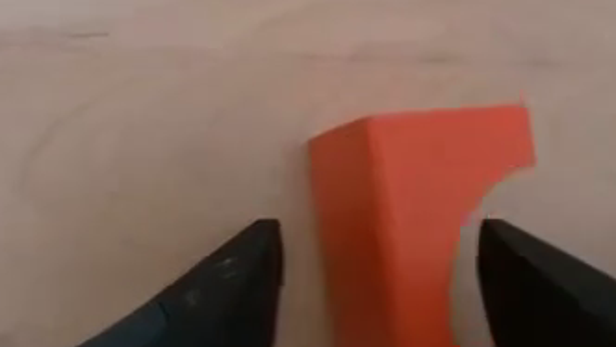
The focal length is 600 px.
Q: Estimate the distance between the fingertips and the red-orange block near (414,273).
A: 1.8 cm
